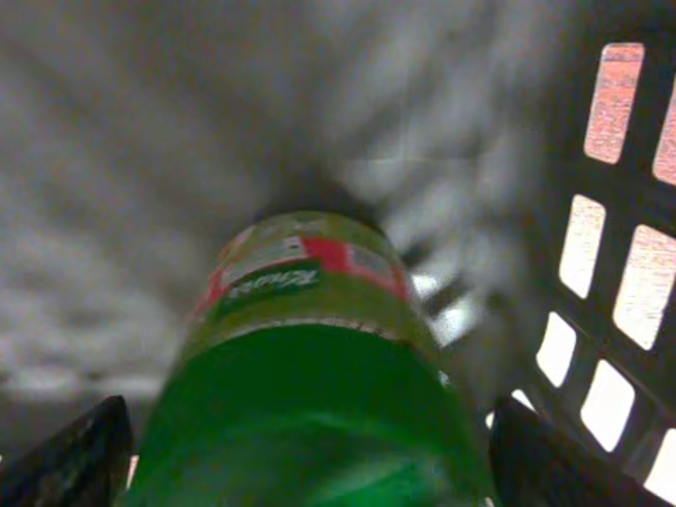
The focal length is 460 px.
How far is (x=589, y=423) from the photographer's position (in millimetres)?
120

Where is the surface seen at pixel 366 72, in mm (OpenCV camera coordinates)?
(8, -50, 125)

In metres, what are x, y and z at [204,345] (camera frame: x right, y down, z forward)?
(-0.026, 0.018, 0.089)

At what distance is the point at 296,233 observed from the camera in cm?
12.1

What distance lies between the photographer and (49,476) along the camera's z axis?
6.2 cm

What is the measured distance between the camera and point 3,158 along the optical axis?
0.437ft

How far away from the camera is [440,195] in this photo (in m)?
0.141

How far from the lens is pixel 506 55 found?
0.123 metres

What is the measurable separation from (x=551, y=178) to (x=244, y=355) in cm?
9.9

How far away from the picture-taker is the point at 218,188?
139 mm

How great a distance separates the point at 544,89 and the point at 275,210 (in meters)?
0.083

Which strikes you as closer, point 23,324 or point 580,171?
point 580,171

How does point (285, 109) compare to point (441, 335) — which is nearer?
point (285, 109)

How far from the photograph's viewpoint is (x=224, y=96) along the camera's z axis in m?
0.127

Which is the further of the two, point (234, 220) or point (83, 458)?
point (234, 220)

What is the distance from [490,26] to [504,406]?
0.309 ft

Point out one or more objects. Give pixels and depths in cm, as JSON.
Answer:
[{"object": "green-lidded jar", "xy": [306, 324], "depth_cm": 8.6}, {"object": "slotted wall", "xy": [658, 211], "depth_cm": 9.8}]

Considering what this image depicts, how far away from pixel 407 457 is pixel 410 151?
90 mm
